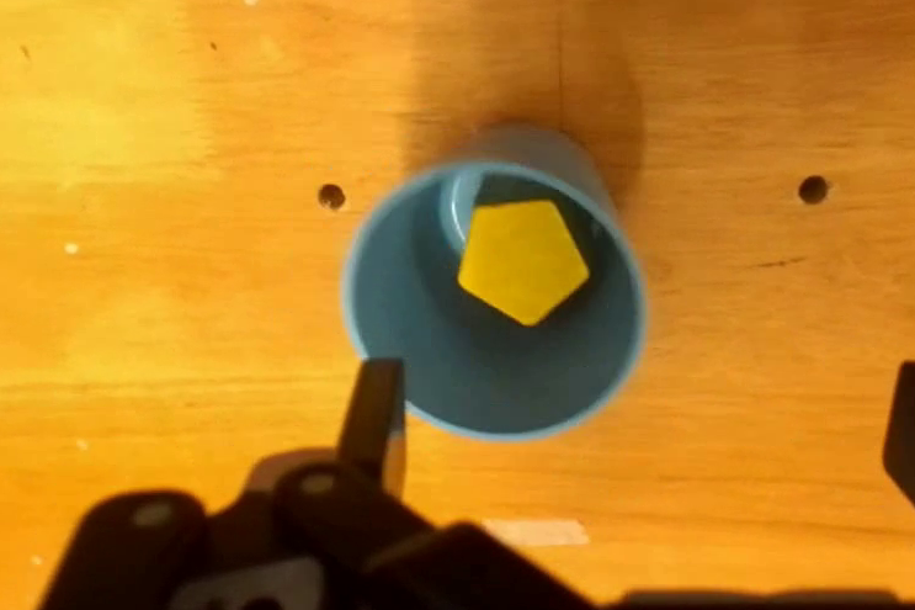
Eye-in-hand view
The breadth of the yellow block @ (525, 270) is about 37 mm.
